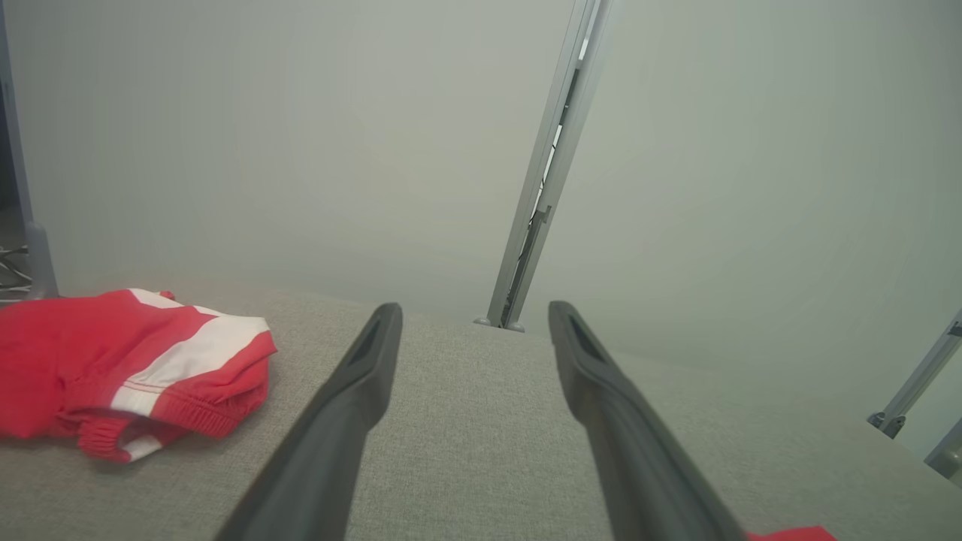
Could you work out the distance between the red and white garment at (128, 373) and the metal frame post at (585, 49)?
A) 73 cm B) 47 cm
A
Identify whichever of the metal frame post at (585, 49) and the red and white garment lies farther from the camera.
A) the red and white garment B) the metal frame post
B
